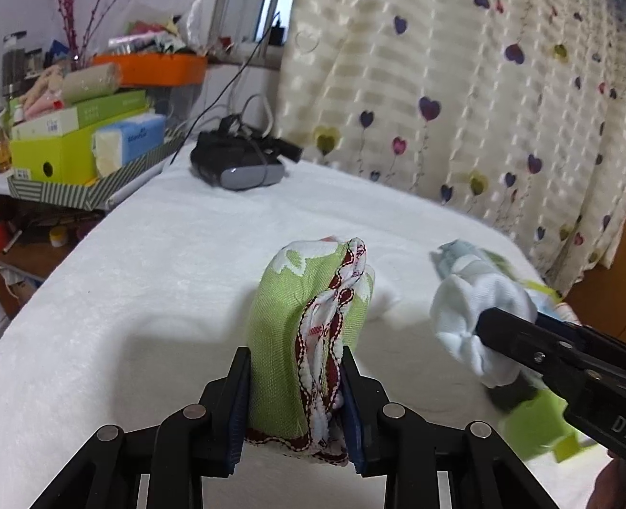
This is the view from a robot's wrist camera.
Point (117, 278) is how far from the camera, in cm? Roughly 22.4 cm from the viewpoint.
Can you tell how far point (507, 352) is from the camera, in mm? The depth is 108 mm.
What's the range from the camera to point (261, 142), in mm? I'd estimate 436 mm.
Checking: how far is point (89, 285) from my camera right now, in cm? It's about 20.8 cm away.
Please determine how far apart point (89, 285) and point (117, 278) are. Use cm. ~2.8 cm
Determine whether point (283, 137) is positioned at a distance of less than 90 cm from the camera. Yes.
